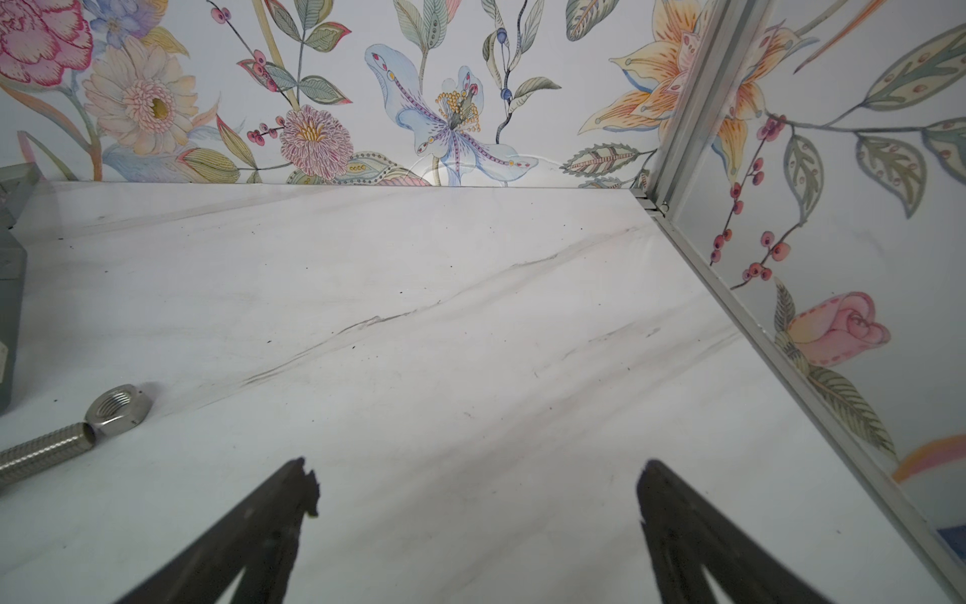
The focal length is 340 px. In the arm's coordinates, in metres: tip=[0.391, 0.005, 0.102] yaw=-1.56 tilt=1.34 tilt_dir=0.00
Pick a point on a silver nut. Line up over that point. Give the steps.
Silver nut: pixel (117, 413)
Spot straight below the gripper: (459, 571)
Offset right in the image ≈ -0.192 m
Offset up in the image ≈ 0.064 m
Image right, in the arm's axes = (cos(yaw), sin(yaw)) = (cos(-1.56), sin(-1.56)) = (0.011, -1.000)
Image up, in the arm's axes = (-sin(yaw), cos(yaw)) = (1.000, 0.011)
Move = offset right × image right + offset up × image up = -0.192 × (0.011, -1.000) + 0.064 × (1.000, 0.011) = (0.062, 0.193) m
Goal = tip + move = (0.391, 0.005) + (0.062, 0.193) = (0.453, 0.198) m
Length of the move = √(0.062² + 0.193²) = 0.203 m
Lined up already (within 0.02 m)? 0.203 ≥ 0.02, so no
